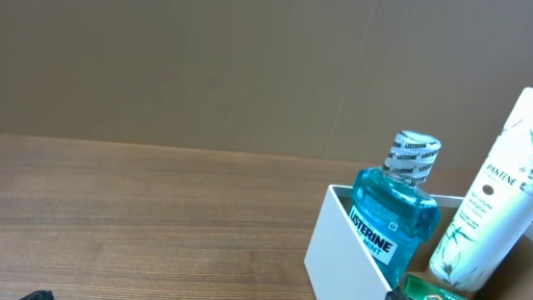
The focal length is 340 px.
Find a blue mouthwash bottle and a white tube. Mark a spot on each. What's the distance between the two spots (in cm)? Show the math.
Blue mouthwash bottle: pixel (394, 214), depth ≈ 26.1 cm
White tube: pixel (509, 193), depth ≈ 28.1 cm
Difference in the image plane ≈ 10.9 cm
Depth difference = 28.1 - 26.1 = 2.0 cm
Total distance = √(difference in the image plane² + depth difference²) = √(10.9² + 2.0²) = 11.1 cm
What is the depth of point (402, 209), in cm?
25.6
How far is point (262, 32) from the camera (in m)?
0.524
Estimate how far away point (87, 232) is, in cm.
38.2
